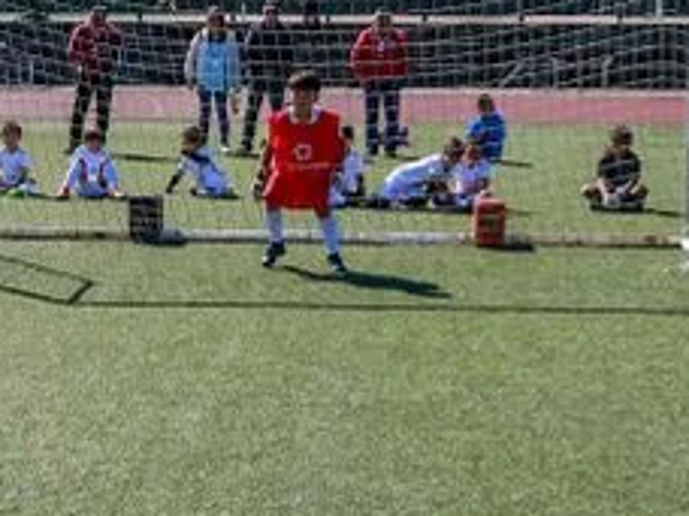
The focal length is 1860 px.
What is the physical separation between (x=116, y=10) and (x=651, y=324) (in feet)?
38.6

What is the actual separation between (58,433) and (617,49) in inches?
635

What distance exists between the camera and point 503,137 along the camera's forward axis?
19.6 meters

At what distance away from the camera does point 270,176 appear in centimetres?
1447

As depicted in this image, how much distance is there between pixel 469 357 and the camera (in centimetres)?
1073

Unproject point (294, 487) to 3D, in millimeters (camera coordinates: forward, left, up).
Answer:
(7721, 205, -953)

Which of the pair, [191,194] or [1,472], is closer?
[1,472]

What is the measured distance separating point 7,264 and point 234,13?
11255 millimetres

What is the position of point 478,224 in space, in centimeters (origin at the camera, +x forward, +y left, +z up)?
(1573, -110, 27)

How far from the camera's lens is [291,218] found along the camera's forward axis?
1788 cm

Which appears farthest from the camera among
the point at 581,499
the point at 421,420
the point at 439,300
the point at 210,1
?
the point at 210,1

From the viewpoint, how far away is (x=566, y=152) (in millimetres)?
23181

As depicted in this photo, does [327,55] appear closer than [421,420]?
No

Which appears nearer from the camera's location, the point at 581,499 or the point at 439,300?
the point at 581,499

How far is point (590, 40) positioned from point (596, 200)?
5.70 m

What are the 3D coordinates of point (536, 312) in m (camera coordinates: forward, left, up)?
(12.43, -1.25, -0.36)

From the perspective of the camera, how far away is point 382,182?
792 inches

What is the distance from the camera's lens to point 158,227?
1592cm

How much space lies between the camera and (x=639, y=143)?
2353 cm

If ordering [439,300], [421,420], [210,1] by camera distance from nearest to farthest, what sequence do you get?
[421,420] < [439,300] < [210,1]

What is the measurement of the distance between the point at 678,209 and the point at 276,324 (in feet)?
25.9

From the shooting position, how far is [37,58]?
22.0 metres

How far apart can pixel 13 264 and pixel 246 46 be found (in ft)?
28.6
